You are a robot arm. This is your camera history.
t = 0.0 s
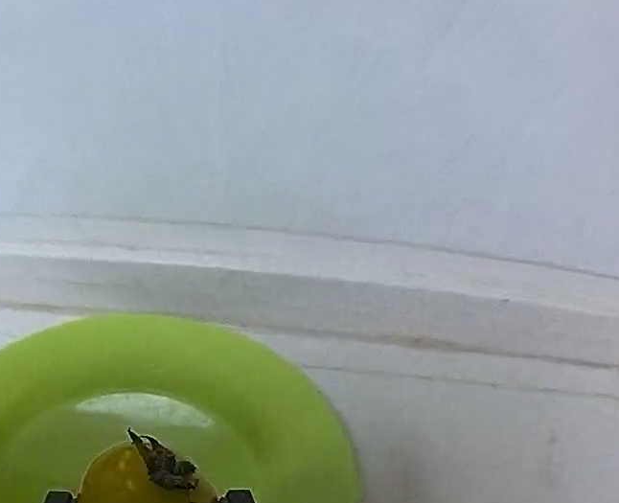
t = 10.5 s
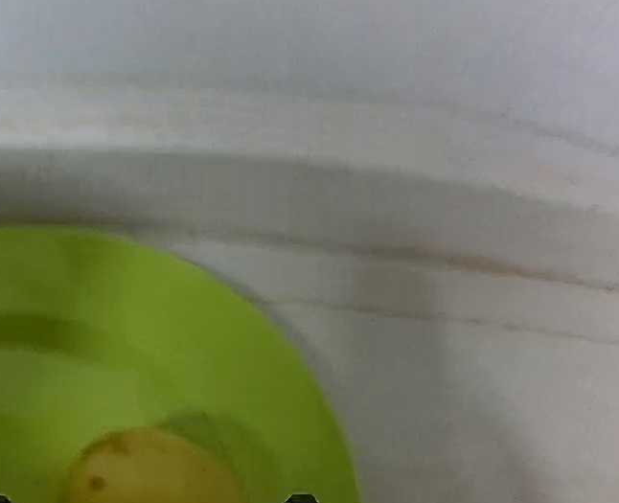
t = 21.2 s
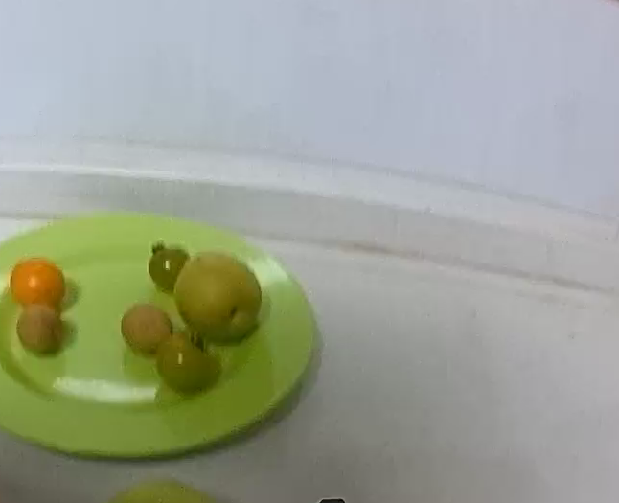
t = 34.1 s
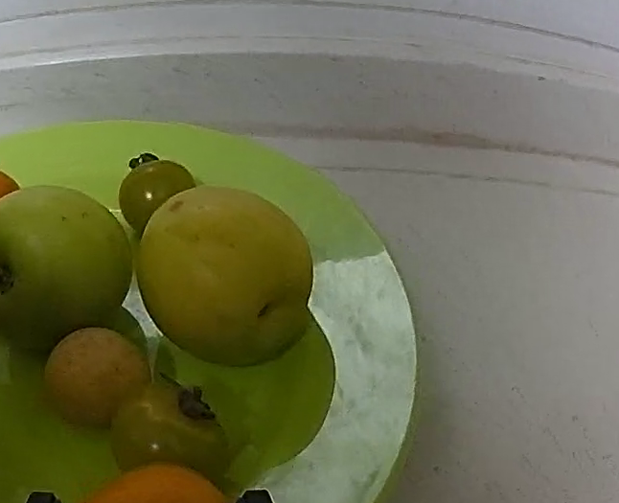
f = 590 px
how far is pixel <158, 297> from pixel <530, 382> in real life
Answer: 0.126 m.
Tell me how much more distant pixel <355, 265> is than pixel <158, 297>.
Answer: 0.037 m.
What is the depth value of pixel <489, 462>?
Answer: 0.165 m.
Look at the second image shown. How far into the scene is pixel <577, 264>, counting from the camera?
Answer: 0.246 m.
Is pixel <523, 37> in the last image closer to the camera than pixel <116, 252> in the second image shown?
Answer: No.
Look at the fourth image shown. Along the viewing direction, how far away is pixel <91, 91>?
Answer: 0.257 m.
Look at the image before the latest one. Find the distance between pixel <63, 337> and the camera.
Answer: 0.314 m.
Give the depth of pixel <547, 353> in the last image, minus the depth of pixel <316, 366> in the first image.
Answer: -0.148 m.
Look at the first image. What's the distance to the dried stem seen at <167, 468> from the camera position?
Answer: 0.105 m.
